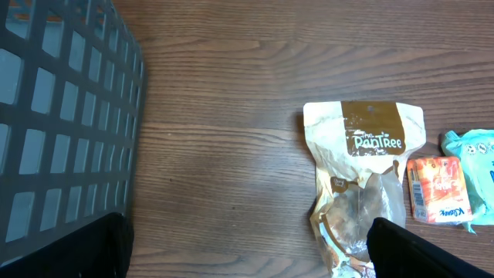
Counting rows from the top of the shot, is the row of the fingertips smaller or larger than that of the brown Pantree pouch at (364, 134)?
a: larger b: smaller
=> a
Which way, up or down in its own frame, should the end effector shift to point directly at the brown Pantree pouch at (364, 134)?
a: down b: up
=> a
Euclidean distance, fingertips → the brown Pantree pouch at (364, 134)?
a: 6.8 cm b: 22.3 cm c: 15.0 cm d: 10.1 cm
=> b
